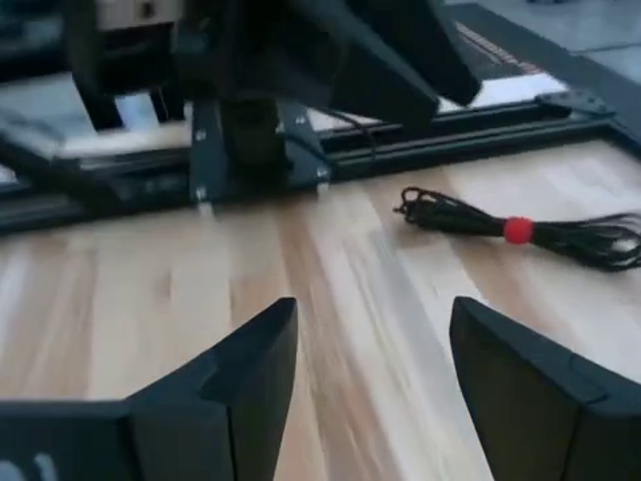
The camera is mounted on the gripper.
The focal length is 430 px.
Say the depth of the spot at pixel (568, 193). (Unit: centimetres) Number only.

37.9

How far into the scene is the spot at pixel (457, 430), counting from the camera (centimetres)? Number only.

22.8

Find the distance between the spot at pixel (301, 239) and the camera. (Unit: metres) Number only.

0.340

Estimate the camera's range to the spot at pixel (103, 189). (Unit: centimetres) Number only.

36.6

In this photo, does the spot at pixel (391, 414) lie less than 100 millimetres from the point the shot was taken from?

No

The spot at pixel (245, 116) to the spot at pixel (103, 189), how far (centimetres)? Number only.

13.5

